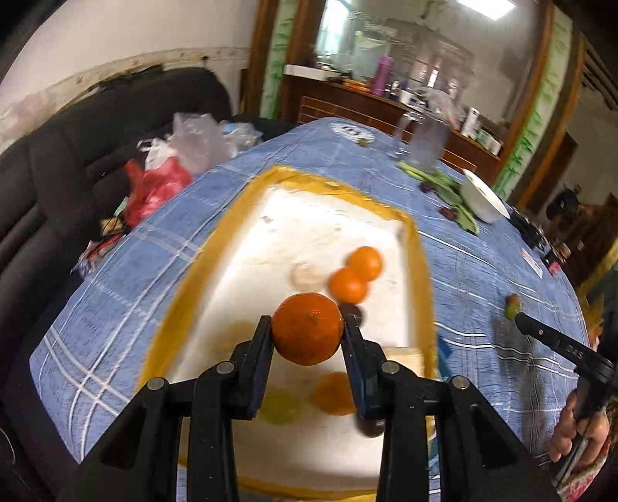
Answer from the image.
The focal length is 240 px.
**Question:** What's the depth of the point at (x=321, y=150) in this frame, in centimetres?
**Answer:** In camera coordinates, the point at (x=321, y=150) has a depth of 43.5cm.

**Question:** How far back from the lens is the point at (x=426, y=347), in centimetres?
**Answer:** Along the camera's viewing axis, the point at (x=426, y=347) is 17.0cm out.

**Question:** Given the point at (x=240, y=388) and the point at (x=268, y=185), return the one farther from the camera.
**Answer:** Comparing the point at (x=240, y=388) with the point at (x=268, y=185), the object at greater depth is the point at (x=268, y=185).

**Question:** Quick check: how far is the point at (x=268, y=185) from the point at (x=426, y=347), in centimetres?
**Answer:** The point at (x=268, y=185) and the point at (x=426, y=347) are 23.4cm apart.

